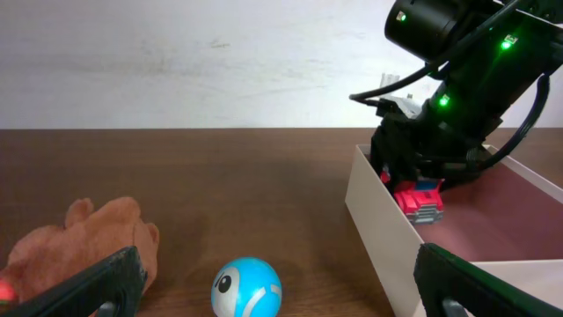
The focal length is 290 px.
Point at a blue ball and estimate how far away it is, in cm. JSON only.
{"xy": [247, 285], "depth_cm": 21.9}
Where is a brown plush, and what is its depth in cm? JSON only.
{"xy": [57, 250], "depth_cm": 22.3}
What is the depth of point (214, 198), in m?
0.401
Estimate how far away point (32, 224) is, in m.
0.338
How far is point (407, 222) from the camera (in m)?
0.241
